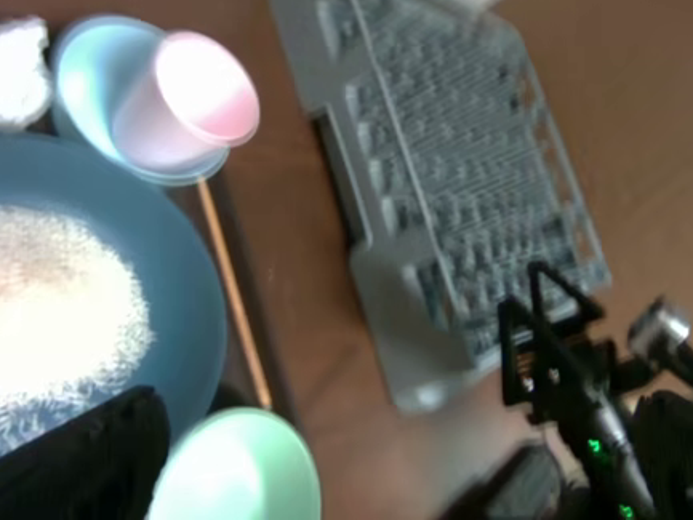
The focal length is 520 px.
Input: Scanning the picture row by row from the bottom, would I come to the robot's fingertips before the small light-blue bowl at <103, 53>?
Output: yes
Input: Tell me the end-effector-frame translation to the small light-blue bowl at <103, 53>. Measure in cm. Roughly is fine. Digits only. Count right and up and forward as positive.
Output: -21, 3, 31
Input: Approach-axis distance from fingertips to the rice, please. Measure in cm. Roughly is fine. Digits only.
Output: 17
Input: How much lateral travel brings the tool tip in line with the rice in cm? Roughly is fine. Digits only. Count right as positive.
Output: -22
